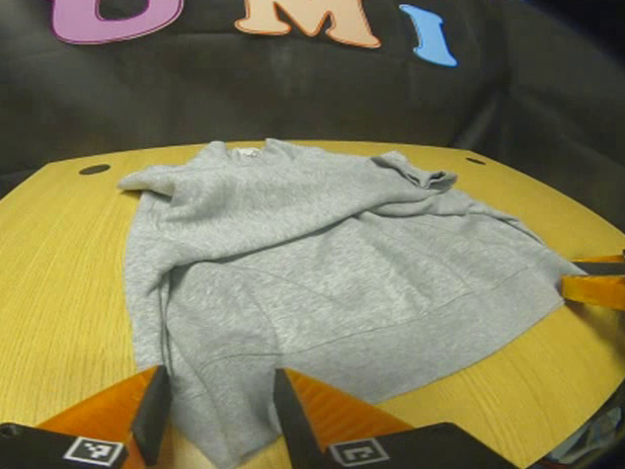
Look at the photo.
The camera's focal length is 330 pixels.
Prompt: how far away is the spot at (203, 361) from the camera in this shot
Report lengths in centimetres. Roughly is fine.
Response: 14cm

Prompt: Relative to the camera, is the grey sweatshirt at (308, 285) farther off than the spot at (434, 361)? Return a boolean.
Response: true

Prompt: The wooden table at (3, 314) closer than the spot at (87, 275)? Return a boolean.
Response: true

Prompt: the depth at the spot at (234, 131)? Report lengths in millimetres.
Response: 669mm

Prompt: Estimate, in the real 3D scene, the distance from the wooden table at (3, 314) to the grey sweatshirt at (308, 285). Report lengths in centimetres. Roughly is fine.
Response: 21cm

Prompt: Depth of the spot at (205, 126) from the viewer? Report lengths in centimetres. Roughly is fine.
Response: 62cm

